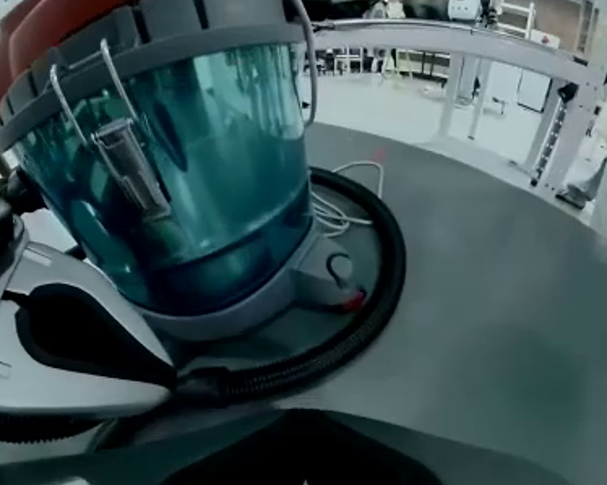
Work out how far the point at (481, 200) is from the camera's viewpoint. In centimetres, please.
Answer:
51.6 centimetres
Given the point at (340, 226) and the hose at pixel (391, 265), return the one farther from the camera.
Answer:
the point at (340, 226)
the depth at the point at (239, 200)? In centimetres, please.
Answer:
20.3 centimetres
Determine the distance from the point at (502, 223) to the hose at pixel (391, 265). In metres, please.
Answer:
0.327 metres
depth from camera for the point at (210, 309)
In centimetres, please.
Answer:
23.5 centimetres
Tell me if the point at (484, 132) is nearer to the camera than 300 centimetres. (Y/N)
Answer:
Y
